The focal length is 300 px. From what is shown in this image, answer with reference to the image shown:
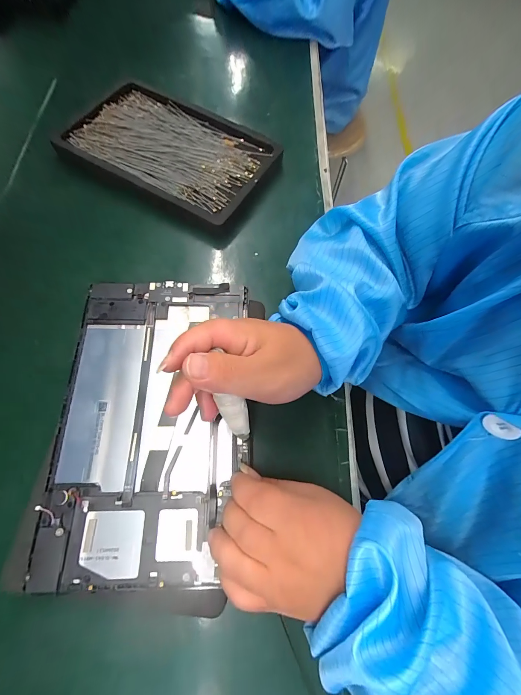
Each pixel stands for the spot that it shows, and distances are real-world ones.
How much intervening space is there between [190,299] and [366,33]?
769 mm

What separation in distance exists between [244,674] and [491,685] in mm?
154

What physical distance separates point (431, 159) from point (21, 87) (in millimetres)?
1090

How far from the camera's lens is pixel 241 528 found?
190 mm

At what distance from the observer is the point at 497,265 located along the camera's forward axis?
0.605ft

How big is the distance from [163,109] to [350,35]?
1.507 feet

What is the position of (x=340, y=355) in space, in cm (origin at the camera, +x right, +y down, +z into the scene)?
(5.3, 0.5, 19.7)

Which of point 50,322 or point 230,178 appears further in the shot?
point 230,178

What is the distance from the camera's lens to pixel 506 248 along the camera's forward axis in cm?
17.4

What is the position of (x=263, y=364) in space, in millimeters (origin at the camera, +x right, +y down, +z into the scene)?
(2, 11, 184)

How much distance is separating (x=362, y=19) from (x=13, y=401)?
88.3cm

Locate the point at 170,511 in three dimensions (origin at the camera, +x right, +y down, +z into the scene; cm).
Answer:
(-6.7, 12.1, 22.1)

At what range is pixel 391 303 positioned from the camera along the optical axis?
0.226 m

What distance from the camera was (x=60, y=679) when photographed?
0.204m

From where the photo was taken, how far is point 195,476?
23.1cm

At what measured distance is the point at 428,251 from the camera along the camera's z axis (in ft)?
0.746

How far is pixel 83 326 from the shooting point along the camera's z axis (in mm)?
269

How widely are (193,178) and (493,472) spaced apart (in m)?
0.400

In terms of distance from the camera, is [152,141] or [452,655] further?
[152,141]

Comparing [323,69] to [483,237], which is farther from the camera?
[323,69]

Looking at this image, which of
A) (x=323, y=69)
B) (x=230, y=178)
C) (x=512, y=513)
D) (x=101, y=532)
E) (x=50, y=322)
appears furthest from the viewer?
(x=323, y=69)

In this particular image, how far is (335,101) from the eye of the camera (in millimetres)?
742

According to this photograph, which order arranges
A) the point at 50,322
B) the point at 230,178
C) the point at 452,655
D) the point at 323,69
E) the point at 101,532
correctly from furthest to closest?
1. the point at 323,69
2. the point at 230,178
3. the point at 50,322
4. the point at 101,532
5. the point at 452,655
